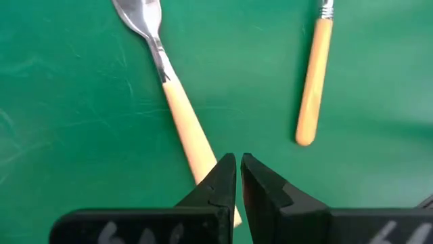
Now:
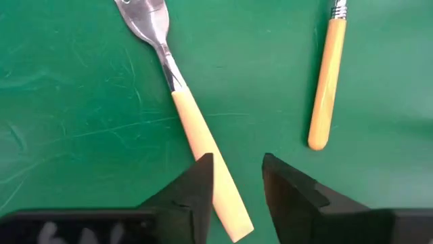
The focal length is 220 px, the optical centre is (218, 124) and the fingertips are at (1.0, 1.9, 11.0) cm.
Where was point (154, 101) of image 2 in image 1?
[145, 92]
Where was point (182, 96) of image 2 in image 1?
[173, 88]
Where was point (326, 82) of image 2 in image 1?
[313, 81]
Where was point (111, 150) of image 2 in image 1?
[102, 140]
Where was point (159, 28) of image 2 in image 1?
[151, 21]
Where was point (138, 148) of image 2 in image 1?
[128, 139]
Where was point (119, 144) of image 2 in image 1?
[109, 134]
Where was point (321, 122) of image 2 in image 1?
[308, 119]
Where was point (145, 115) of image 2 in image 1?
[136, 106]
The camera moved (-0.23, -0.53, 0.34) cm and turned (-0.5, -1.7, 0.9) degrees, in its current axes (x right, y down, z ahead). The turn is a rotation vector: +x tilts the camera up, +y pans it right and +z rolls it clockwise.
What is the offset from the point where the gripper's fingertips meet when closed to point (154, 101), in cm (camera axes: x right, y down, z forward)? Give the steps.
Same point in image 1: (145, 92)
Lens distortion: small, but the point shifts too little to triangulate reliably
Depth ≈ 11.9 cm
Right of the camera = (x − centre x) × depth / focal length = (154 − 218) × 11.9 / 220 = -3.5 cm
Down from the camera = (y − centre y) × depth / focal length = (101 − 124) × 11.9 / 220 = -1.2 cm
Offset = (right, down, depth) − fingertips = (-3.5, -1.2, 11.9) − (1.0, 1.9, 11.0) = (-4.5, -3.1, 0.9) cm
Would the fingertips close on that exact spot? no
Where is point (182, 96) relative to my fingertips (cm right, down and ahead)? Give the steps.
Same point in image 1: (173, 88)
Lens distortion: small
Corrected for the turn = (173, 88) rotated by (0.5, 1.7, -0.9) degrees = (179, 87)
Parallax in y = 87 − 96 = -9 px, too small to triangulate
Depth ≈ 11.5 cm
Right of the camera = (x − centre x) × depth / focal length = (182 − 218) × 11.5 / 220 = -1.9 cm
Down from the camera = (y − centre y) × depth / focal length = (96 − 124) × 11.5 / 220 = -1.5 cm
Offset = (right, down, depth) − fingertips = (-1.9, -1.5, 11.5) − (1.0, 1.9, 11.0) = (-2.9, -3.4, 0.5) cm
Would the fingertips close on that exact spot? no
